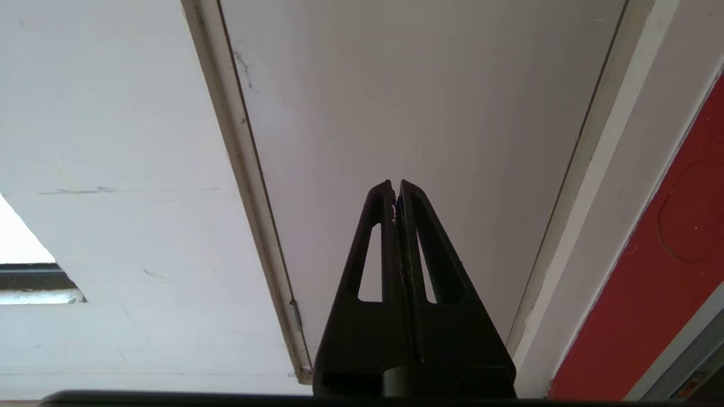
From the look of it, the point at 447,162 is 59.4 cm from the camera.
The nearer to the camera, of the white door at 418,113 and the point at 109,321, is the white door at 418,113.
The picture puts the point at 65,109 at a depth of 51.4 cm.
The distance of the point at 269,206 from the white door at 418,113 is about 30.7 cm.
